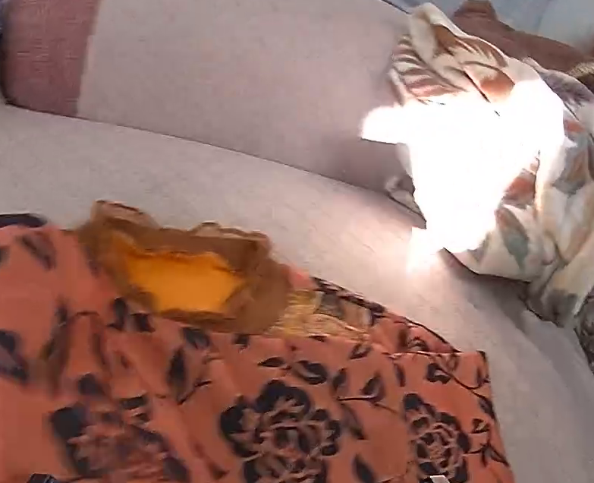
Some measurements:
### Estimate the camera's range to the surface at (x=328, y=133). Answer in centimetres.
57.4

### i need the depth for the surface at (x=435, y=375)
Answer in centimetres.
35.9

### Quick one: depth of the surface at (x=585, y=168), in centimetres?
51.2

